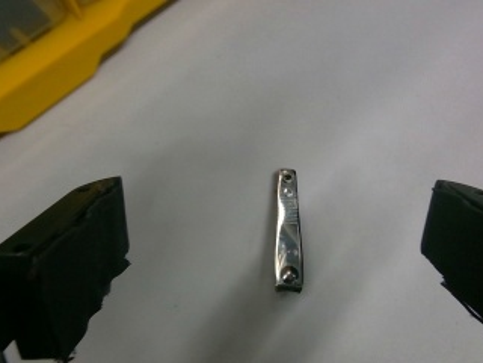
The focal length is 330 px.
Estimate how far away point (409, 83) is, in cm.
18.6
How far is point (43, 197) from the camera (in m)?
0.155
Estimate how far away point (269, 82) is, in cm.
18.2
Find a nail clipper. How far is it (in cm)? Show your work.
Position in the image: (289, 229)
Edge pixels: (289, 170), (289, 289)
Apparent span = 289 - 170 = 119 px
True span: about 5.5 cm
Distance = focal length * true span / apparent span = 330 * 5.5 / 119 = 15.3 cm
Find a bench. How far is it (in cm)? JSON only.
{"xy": [378, 91], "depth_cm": 18.3}
